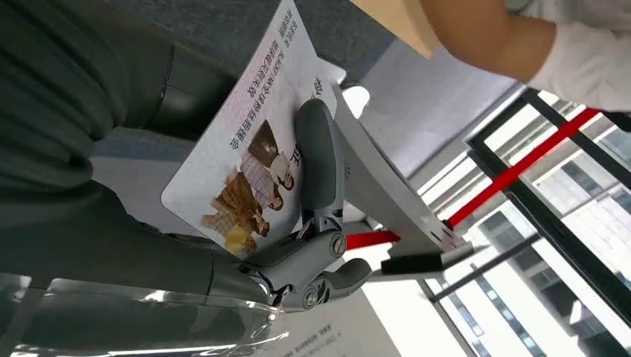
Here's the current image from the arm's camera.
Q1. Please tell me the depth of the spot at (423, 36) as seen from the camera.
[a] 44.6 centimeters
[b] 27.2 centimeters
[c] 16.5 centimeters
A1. a

